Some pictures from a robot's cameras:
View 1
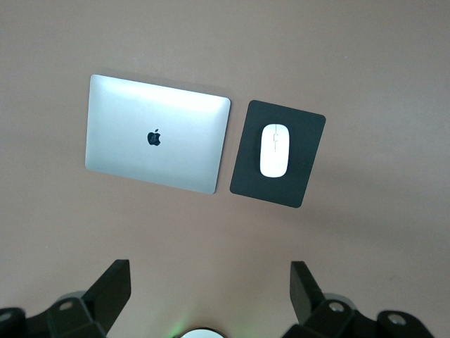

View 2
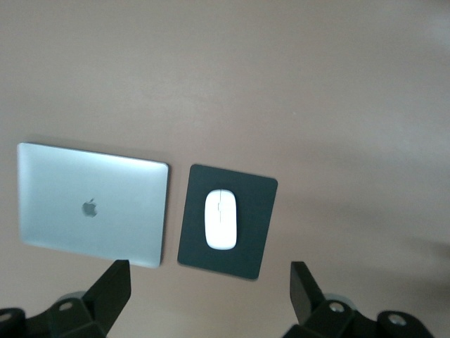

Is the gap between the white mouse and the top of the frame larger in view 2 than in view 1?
yes

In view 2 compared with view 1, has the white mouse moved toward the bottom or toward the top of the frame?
toward the bottom

